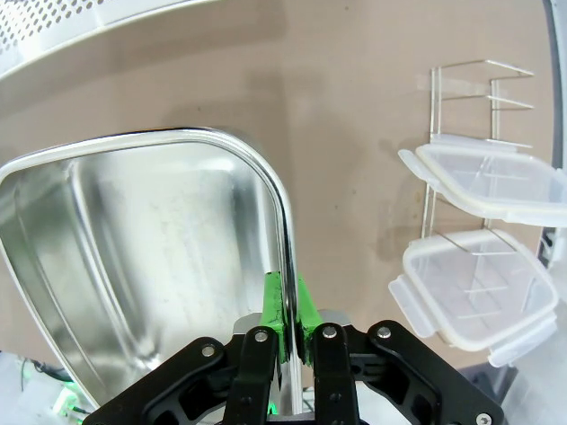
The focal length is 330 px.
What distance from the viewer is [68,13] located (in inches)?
11.63

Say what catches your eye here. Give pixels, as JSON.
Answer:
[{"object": "tin", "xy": [132, 250]}]

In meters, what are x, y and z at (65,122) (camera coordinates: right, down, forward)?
(-0.273, -0.114, 0.335)

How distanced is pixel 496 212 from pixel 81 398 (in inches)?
36.70

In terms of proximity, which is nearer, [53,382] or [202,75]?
[202,75]

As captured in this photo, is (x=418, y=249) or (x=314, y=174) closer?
(x=418, y=249)

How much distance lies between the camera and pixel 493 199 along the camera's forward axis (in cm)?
20.8

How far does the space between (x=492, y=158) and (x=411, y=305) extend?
183 millimetres

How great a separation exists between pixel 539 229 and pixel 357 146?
0.313m

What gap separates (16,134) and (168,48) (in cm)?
25.4

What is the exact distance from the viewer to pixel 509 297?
10.88 inches

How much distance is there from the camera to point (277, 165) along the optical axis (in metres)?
0.354

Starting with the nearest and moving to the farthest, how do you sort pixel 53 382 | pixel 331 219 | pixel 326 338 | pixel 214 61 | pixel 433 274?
pixel 326 338 < pixel 433 274 < pixel 214 61 < pixel 331 219 < pixel 53 382

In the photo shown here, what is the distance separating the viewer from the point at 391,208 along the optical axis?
0.369 meters

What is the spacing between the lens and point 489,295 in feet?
0.925

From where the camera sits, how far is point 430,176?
0.800 feet

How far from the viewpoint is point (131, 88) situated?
1.076 feet

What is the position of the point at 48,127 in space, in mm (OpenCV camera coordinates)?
(-302, -112, 336)
